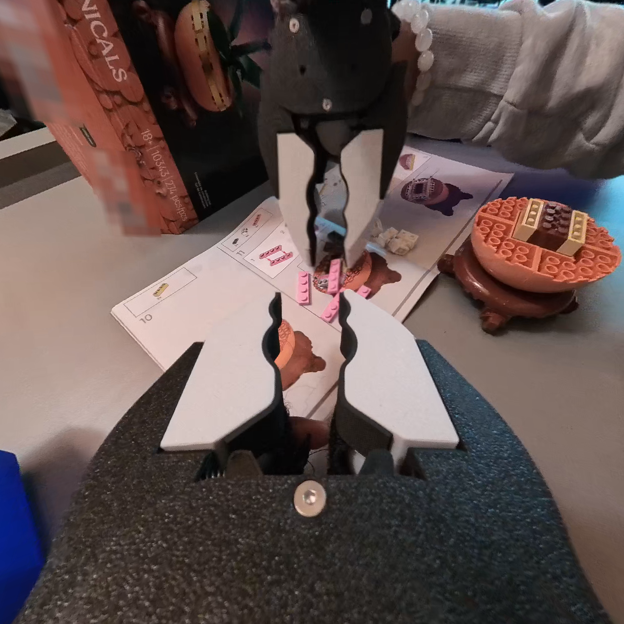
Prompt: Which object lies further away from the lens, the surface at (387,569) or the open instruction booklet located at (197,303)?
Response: The open instruction booklet located at (197,303)

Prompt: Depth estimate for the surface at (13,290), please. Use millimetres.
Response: 220 mm

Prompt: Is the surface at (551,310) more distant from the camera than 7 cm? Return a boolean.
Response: True

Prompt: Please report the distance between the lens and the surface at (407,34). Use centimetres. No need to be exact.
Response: 17 cm

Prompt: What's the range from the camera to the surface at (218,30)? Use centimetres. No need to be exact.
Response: 20 cm

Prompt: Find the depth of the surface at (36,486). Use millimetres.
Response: 140 mm

